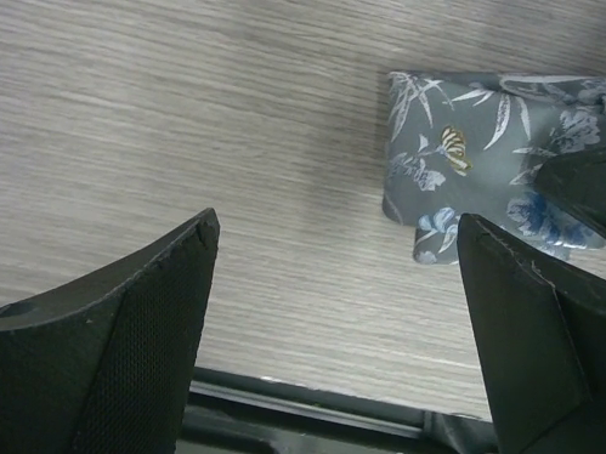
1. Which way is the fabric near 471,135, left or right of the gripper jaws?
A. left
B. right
B. right
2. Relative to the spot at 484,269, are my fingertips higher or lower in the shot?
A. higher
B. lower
A. higher
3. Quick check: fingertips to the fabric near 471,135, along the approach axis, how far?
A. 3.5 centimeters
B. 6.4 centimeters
A. 3.5 centimeters
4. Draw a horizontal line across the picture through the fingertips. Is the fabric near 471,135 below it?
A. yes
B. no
B. no
